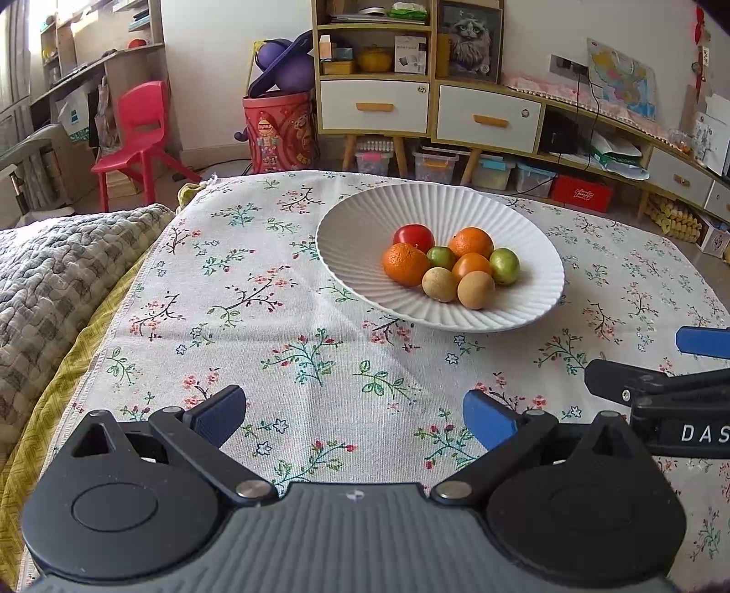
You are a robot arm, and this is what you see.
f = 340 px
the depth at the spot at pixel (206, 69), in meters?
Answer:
1.105 m
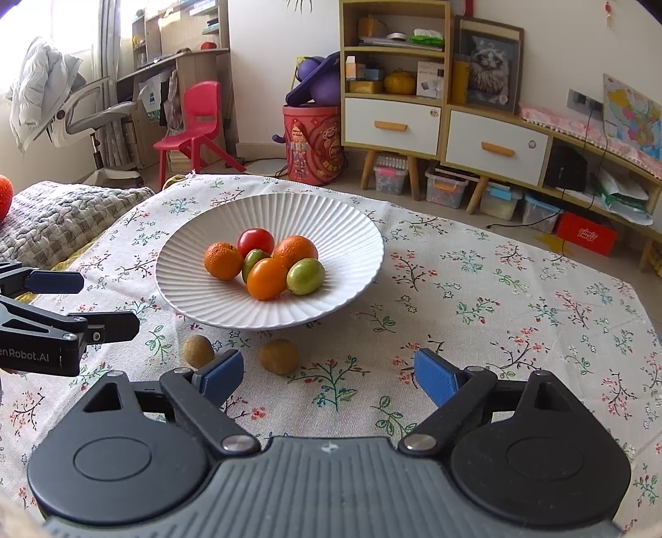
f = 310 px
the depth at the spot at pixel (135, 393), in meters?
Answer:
0.073 m
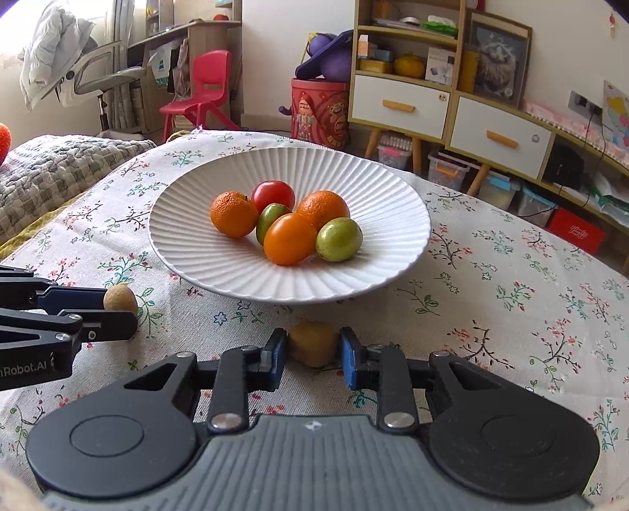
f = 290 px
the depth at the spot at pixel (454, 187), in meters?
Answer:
1.032 m
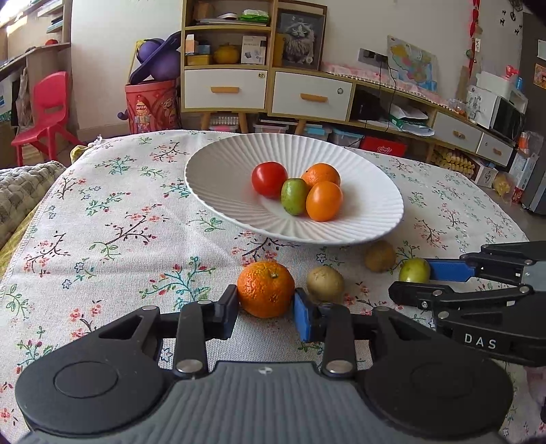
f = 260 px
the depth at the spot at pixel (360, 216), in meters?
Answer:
0.220 m
